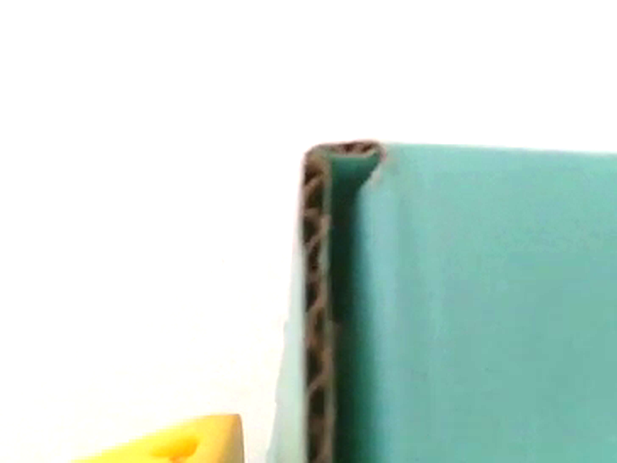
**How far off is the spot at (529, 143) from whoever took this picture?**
Roughly 0.169 meters from the viewpoint.

